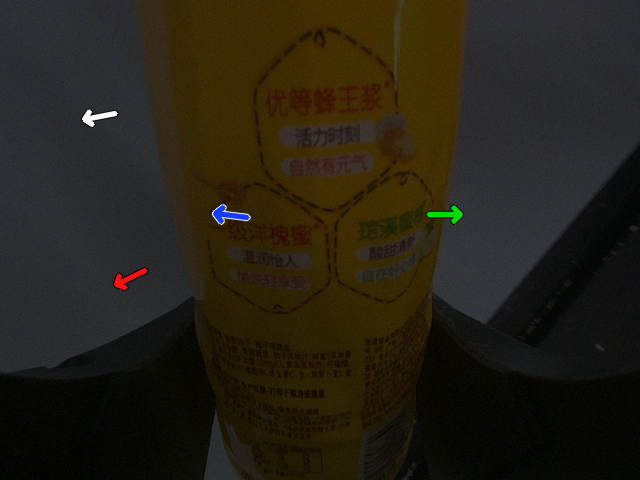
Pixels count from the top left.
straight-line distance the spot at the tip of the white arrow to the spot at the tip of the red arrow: 133 millimetres
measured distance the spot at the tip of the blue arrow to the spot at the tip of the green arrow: 247 millimetres
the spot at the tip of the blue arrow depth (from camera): 64 millimetres
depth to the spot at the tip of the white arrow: 296 millimetres
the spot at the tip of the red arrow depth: 267 millimetres
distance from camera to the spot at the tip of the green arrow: 281 millimetres
